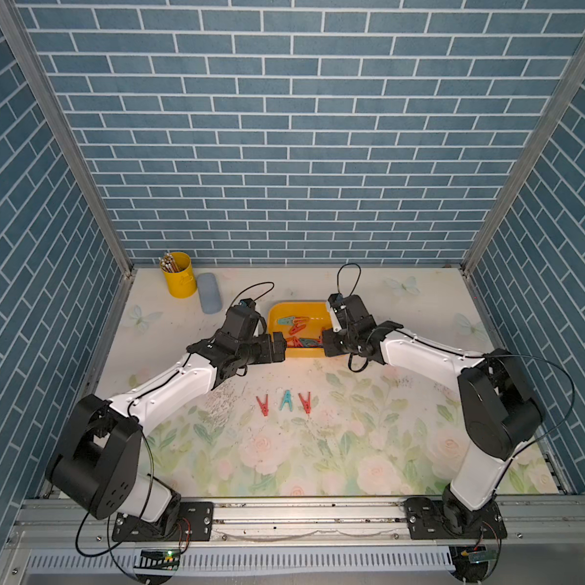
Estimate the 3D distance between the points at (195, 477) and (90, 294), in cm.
60.2
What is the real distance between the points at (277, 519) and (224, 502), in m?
0.120
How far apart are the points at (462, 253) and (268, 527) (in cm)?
103.1
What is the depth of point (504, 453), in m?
0.482
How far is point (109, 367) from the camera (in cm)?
99.7
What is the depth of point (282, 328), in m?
1.072
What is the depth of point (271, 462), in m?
0.835
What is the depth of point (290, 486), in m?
0.802
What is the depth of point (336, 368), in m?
0.988
